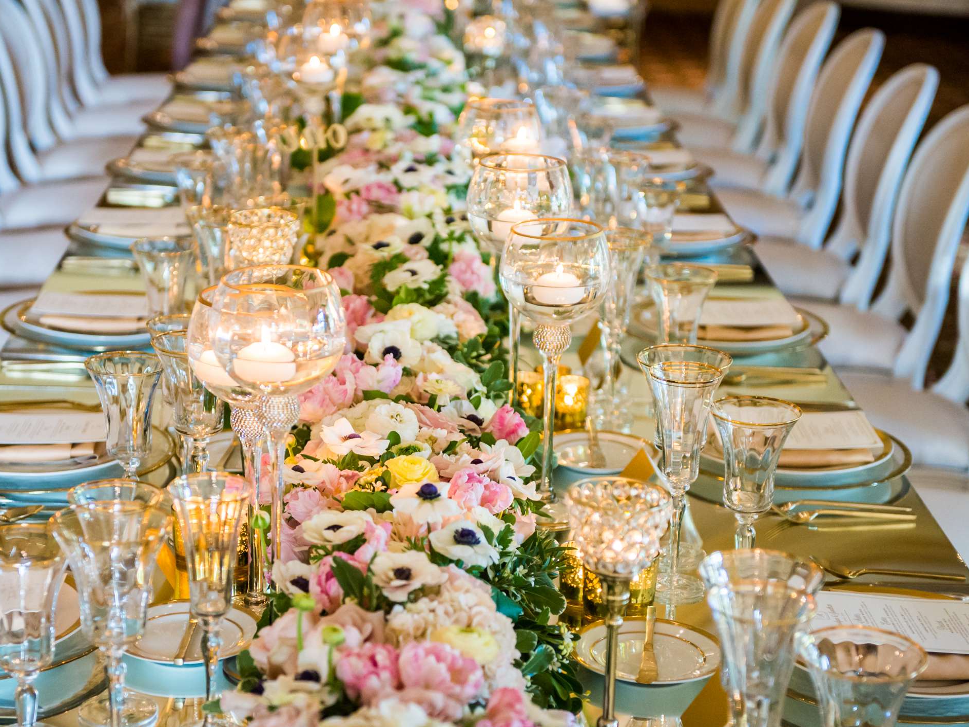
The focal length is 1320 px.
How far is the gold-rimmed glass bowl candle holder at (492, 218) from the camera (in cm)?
193.5
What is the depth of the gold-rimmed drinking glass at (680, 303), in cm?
203.9
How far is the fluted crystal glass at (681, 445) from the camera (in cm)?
152.0
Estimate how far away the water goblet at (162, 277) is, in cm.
203.9
